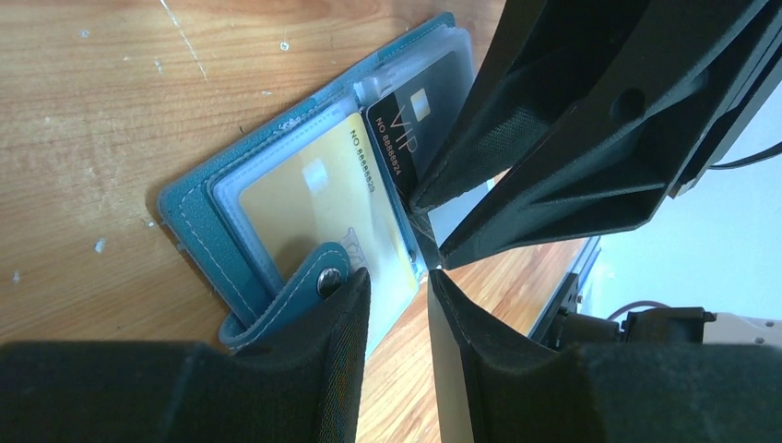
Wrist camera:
After applying np.flipud to the image, which would appear lower, the black card near column 416, row 120 or the yellow card near column 304, row 194?
The black card.
If the robot collected items in top-down order as shown in the photo, which of the black card near column 416, row 120 or the snap strap near column 310, row 287 would be collected later?
The snap strap.
